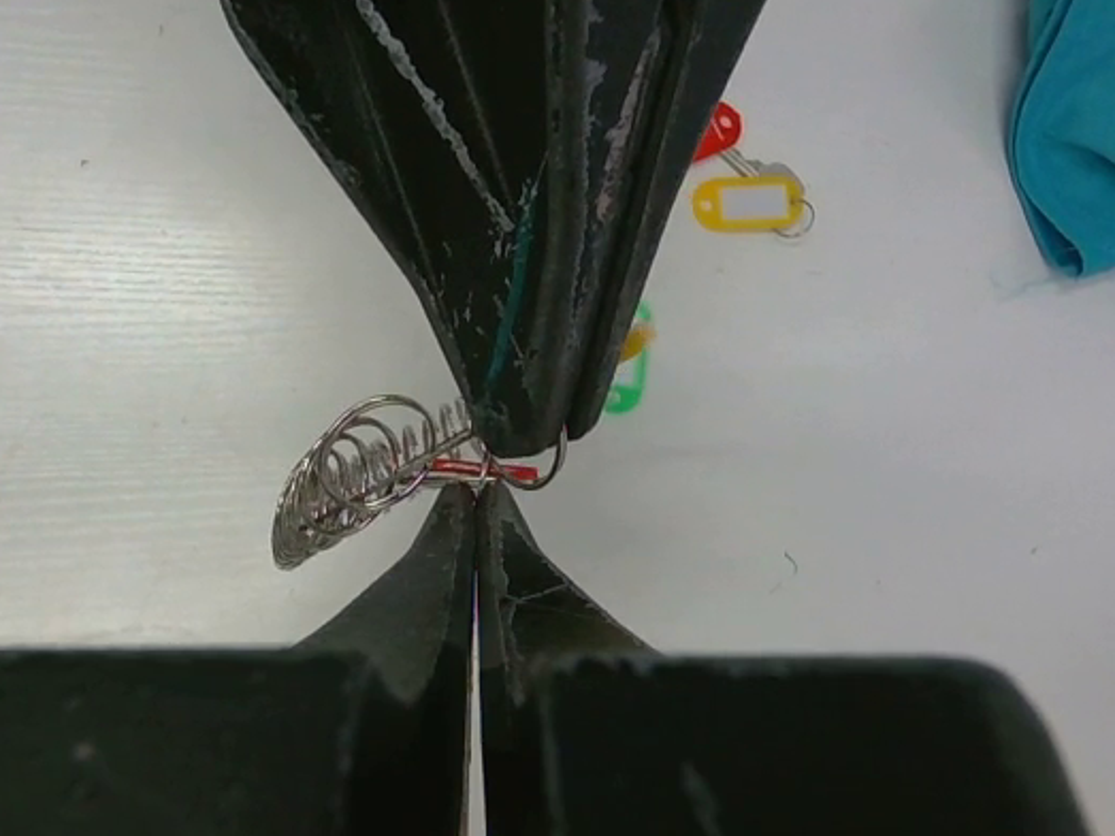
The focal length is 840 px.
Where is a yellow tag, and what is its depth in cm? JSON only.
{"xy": [747, 201], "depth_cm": 34.9}
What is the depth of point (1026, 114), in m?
0.366
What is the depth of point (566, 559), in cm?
32.1
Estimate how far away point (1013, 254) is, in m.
0.375
